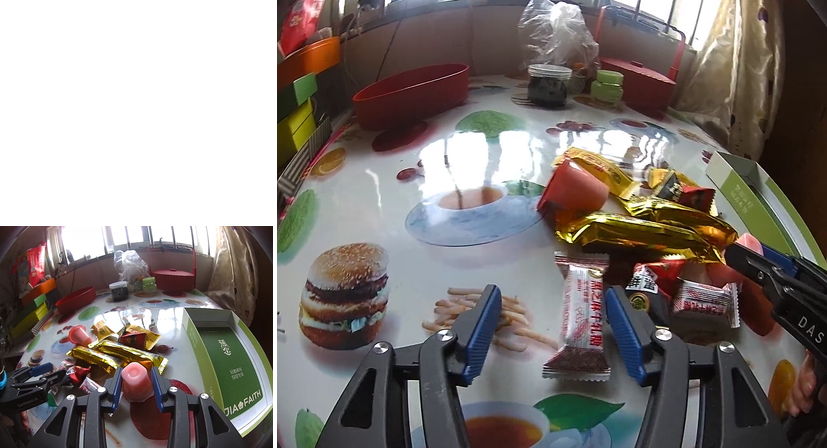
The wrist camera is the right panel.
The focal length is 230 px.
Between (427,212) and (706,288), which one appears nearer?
(706,288)

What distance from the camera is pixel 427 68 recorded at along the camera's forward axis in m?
0.34

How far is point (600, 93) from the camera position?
14.16 inches

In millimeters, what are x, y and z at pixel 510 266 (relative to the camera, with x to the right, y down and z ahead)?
(-25, 26, 138)

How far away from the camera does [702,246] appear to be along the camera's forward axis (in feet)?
0.46

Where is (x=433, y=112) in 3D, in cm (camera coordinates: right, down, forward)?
(-17.1, -16.3, 27.2)

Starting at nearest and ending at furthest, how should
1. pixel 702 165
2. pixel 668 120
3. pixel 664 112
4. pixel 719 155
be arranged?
1. pixel 719 155
2. pixel 702 165
3. pixel 668 120
4. pixel 664 112

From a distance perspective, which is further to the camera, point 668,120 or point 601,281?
point 668,120

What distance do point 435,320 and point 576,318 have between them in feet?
0.25

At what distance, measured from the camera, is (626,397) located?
9.2 cm

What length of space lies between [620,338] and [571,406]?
0.148 ft

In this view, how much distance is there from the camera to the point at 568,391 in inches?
3.66

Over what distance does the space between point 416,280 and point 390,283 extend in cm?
1.9

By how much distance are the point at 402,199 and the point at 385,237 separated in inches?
1.59

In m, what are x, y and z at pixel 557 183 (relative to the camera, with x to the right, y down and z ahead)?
(0.004, -0.026, 0.147)

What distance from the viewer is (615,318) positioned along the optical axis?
9.8 cm

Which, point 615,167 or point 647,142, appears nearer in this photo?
point 615,167

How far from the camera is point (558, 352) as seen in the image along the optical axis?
95 mm

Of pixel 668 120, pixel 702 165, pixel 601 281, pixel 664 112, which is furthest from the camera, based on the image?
pixel 664 112

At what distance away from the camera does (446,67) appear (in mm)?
344

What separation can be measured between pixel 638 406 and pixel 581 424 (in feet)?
0.11

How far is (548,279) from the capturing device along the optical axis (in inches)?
5.34

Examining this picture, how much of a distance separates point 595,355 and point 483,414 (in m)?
0.06
